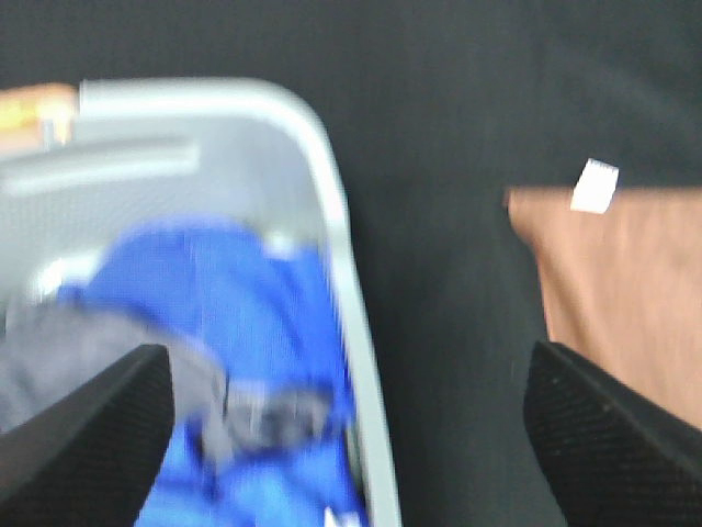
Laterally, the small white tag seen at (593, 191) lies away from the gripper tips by 0.208 m to the right.
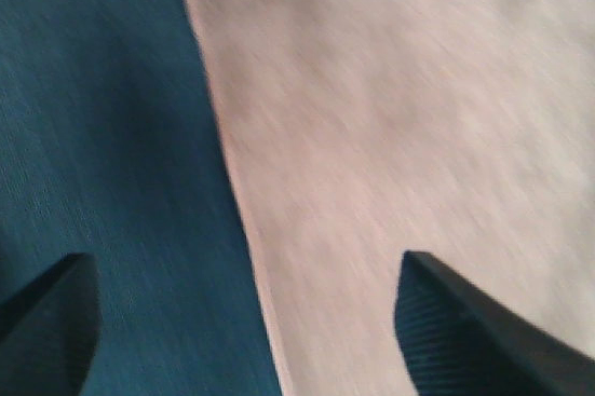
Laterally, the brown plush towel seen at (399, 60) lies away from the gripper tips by 0.063 m to the right.
